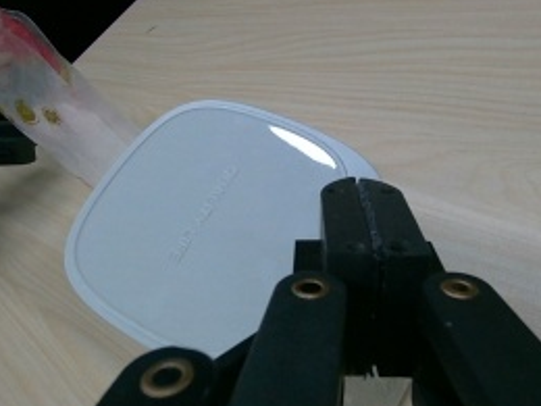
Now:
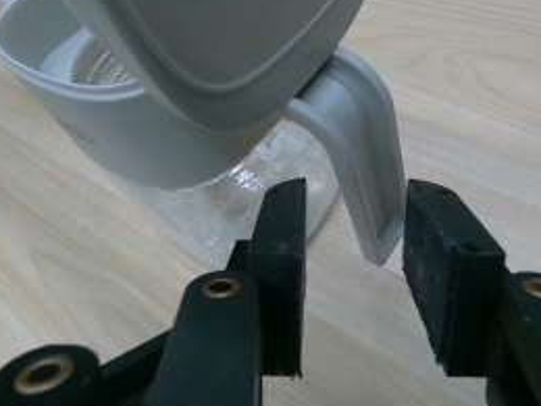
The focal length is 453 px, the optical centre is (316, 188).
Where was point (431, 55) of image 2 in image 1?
[485, 171]
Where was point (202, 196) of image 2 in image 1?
hidden
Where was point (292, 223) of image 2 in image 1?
on the gripper
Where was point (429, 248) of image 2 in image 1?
on the gripper
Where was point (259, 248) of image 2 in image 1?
on the gripper
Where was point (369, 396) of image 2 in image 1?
out of view
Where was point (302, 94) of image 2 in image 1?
moved
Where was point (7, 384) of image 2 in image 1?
on the gripper
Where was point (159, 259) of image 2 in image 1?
out of view
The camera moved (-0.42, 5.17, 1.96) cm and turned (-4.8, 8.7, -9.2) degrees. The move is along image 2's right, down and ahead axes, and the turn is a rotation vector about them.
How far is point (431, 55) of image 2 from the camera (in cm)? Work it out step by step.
In image 1: (485, 171)
Lens distortion: small
Corrected for the turn = (485, 171) rotated by (4.8, -8.7, 9.2) degrees = (415, 155)
Disparity in y = 155 - 55 = 100 px
Pixels from centre = 155 - 188 = -33 px
Depth = (focal length × move down - pixels from centre × move ahead) / disparity = (453 × 5.17 - (-33) × 1.96) / 100 = (2342.01 - (-64.68)) / 100 = 2406.69 / 100 = 24.1 cm
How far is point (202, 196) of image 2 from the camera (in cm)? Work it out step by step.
In image 1: hidden, so can't triangulate
Depth by eye ≈ 20.9 cm
